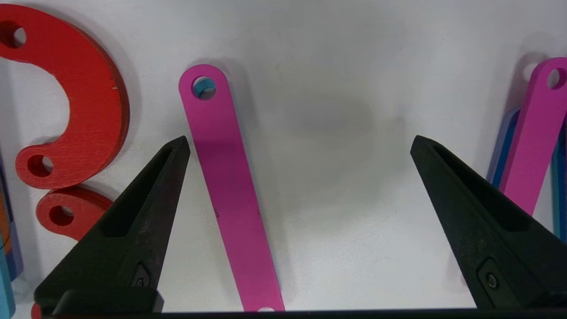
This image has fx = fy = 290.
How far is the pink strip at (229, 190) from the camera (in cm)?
12.6
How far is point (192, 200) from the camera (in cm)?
13.6
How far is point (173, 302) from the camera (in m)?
0.148
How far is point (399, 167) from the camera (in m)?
0.144
